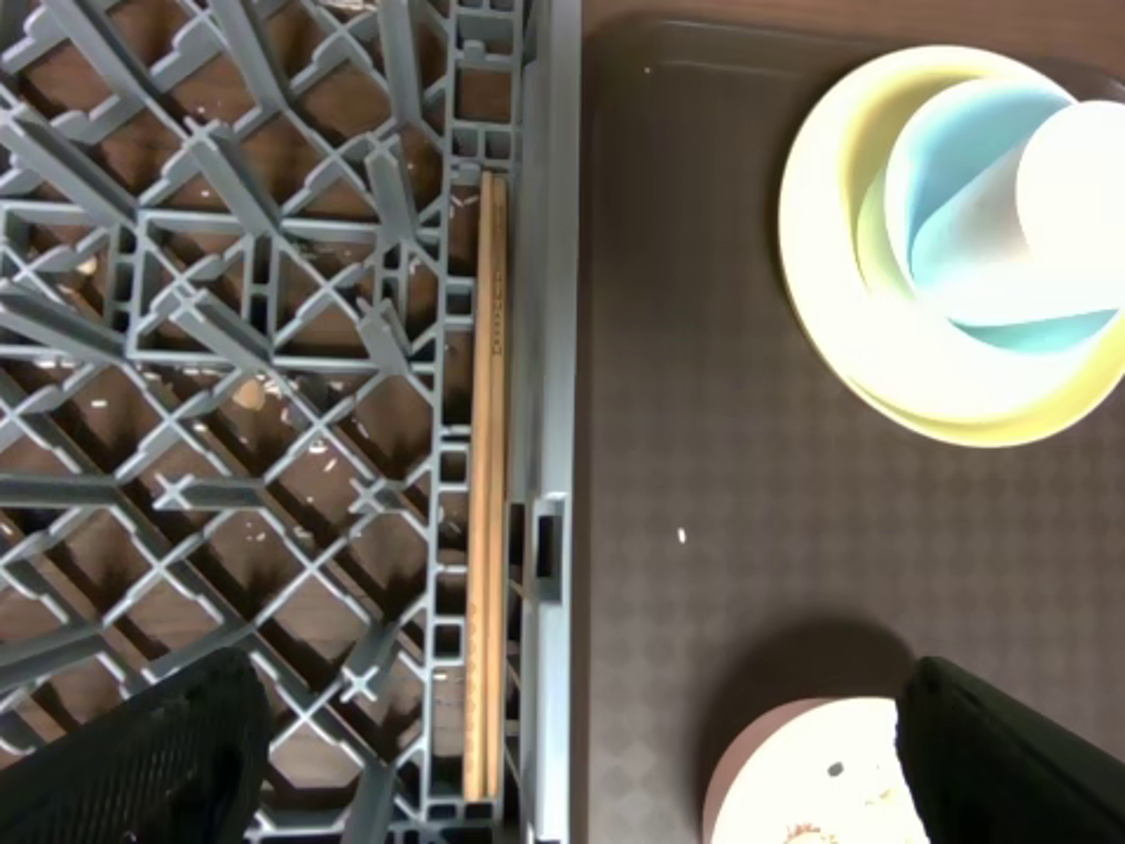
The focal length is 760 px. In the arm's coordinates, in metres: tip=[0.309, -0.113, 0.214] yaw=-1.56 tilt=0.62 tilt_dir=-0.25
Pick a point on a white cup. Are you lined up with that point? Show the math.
White cup: pixel (1062, 237)
Where the gripper would land if it went straight down: (486, 581)
Error right in the image ≈ 0.194 m
Error up in the image ≈ 0.122 m
Image right, in the arm's axes = (cos(yaw), sin(yaw)) = (cos(-1.56), sin(-1.56)) = (0.011, -1.000)
Image up, in the arm's axes = (-sin(yaw), cos(yaw)) = (1.000, 0.011)
Move = error right * image right + error up * image up = 0.194 * (0.011, -1.000) + 0.122 * (1.000, 0.011) = (0.124, -0.193) m
Target = tip + move = (0.309, -0.113) + (0.124, -0.193) = (0.433, -0.306) m
Distance to move = sqrt(0.124^2 + (-0.193)^2) = 0.229 m
Lined up (within 0.02 m)? 0.229 >= 0.02, so no
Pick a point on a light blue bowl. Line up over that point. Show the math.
Light blue bowl: pixel (980, 118)
Where the gripper would land if it went straight down: (486, 581)
Error right in the image ≈ 0.200 m
Error up in the image ≈ 0.191 m
Image right, in the arm's axes = (cos(yaw), sin(yaw)) = (cos(-1.56), sin(-1.56)) = (0.011, -1.000)
Image up, in the arm's axes = (-sin(yaw), cos(yaw)) = (1.000, 0.011)
Move = error right * image right + error up * image up = 0.200 * (0.011, -1.000) + 0.191 * (1.000, 0.011) = (0.193, -0.198) m
Target = tip + move = (0.309, -0.113) + (0.193, -0.198) = (0.502, -0.311) m
Distance to move = sqrt(0.193^2 + (-0.198)^2) = 0.277 m
Lined up before moving (within 0.02 m)? 0.277 >= 0.02, so no
